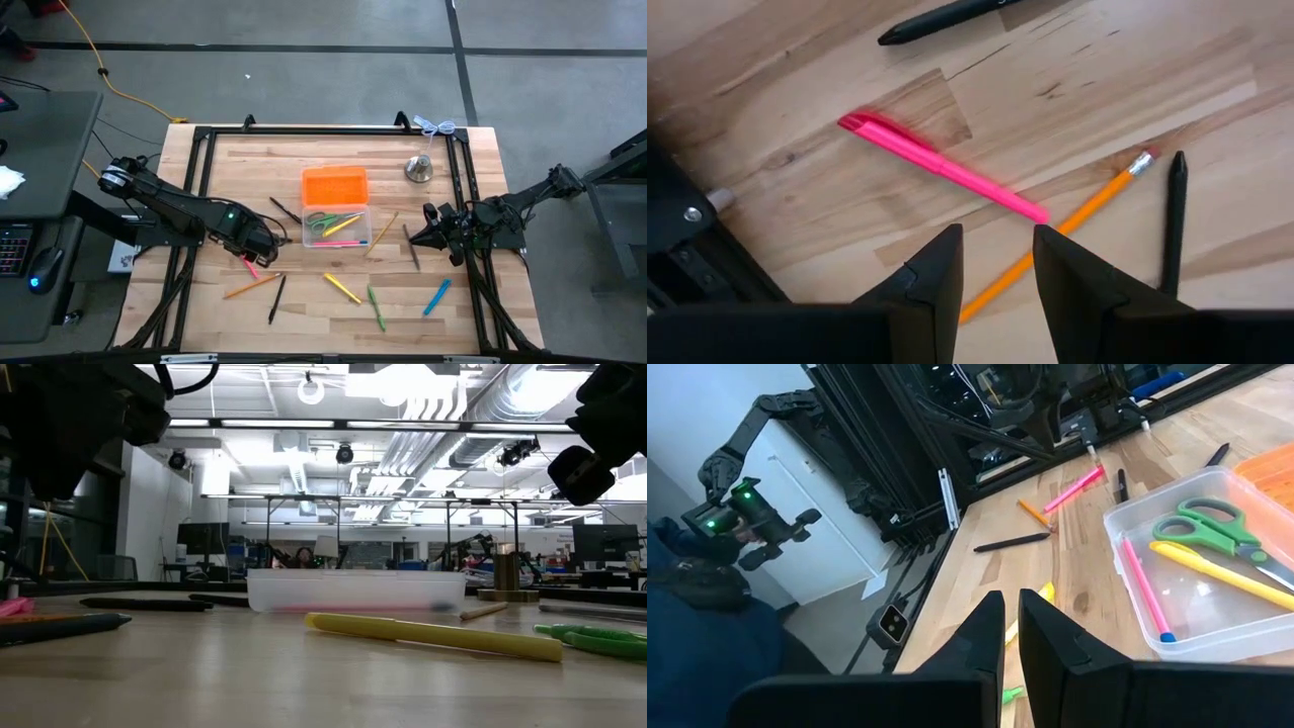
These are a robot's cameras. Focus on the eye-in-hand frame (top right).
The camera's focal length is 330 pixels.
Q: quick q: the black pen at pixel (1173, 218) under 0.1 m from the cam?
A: No.
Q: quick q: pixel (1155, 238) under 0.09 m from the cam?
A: No.
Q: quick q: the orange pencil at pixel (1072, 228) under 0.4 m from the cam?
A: Yes.
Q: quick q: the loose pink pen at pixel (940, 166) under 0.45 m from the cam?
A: Yes.
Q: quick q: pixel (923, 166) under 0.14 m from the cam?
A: No.
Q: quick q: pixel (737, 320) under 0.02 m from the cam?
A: No.
